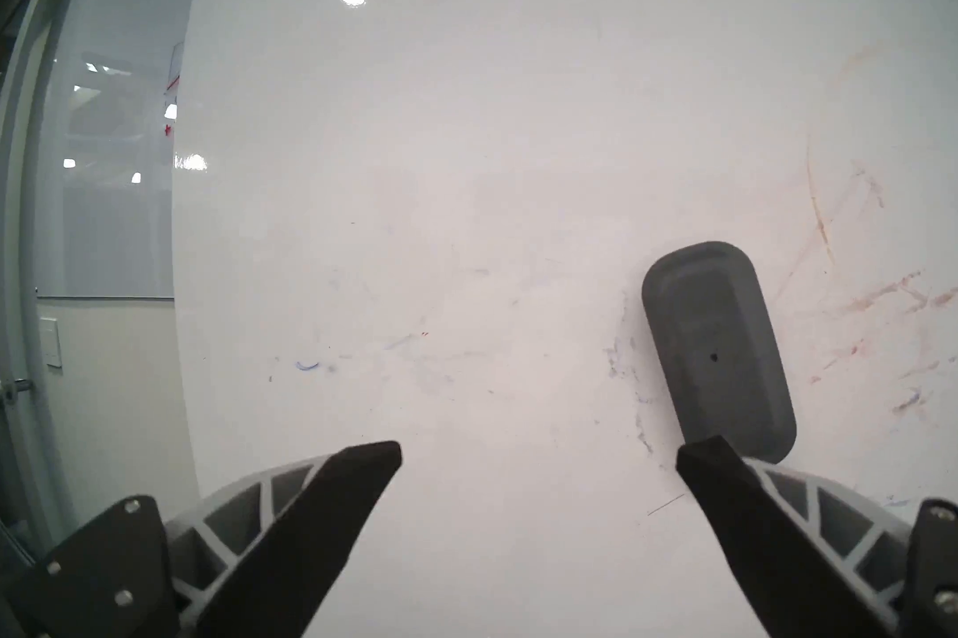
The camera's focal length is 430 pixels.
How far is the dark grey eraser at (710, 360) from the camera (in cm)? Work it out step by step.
Actual size ≈ 5.9 cm
Edge pixels: (664, 375), (775, 341)
Size in the image = √((775 - 664)² + (375 - 341)²) = 116 px
Depth = focal length · actual size / size in the image = 430 · 5.9 / 116 = 21.9 cm
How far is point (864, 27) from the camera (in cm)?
19.4
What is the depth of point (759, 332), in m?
0.21
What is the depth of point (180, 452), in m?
0.72
